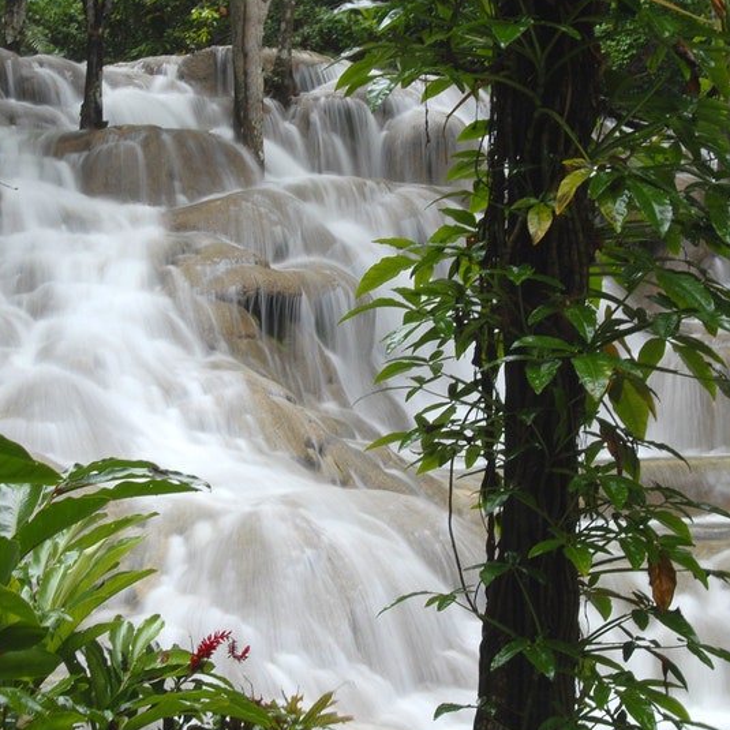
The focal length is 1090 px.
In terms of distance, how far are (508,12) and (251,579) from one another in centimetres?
368

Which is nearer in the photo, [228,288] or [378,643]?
[378,643]

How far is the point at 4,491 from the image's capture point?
200 cm

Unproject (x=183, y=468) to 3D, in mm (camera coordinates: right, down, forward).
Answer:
(-1077, 615, 6430)

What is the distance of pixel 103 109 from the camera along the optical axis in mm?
14198

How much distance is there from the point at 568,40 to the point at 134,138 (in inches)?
450

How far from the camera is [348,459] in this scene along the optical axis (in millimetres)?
7396

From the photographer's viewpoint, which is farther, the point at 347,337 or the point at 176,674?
the point at 347,337

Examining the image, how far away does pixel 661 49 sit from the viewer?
65.4 inches

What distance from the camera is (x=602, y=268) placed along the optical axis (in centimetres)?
195

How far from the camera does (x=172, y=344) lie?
8409 millimetres

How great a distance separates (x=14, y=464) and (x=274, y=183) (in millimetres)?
11791

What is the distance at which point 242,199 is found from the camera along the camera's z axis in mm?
10869

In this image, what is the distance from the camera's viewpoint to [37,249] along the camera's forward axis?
9812 millimetres

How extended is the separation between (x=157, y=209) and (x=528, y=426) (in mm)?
10159

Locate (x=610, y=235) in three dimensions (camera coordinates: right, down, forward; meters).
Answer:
(0.38, -0.20, 1.70)

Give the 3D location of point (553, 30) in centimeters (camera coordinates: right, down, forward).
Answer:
(28, -50, 163)

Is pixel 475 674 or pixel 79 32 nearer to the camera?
pixel 475 674

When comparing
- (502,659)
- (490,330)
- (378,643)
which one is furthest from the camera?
(378,643)

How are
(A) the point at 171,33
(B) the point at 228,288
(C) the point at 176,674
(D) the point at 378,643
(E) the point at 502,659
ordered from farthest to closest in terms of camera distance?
(A) the point at 171,33 > (B) the point at 228,288 > (D) the point at 378,643 > (C) the point at 176,674 > (E) the point at 502,659

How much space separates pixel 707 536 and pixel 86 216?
269 inches

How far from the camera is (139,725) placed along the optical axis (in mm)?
2008

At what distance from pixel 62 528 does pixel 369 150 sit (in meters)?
13.7
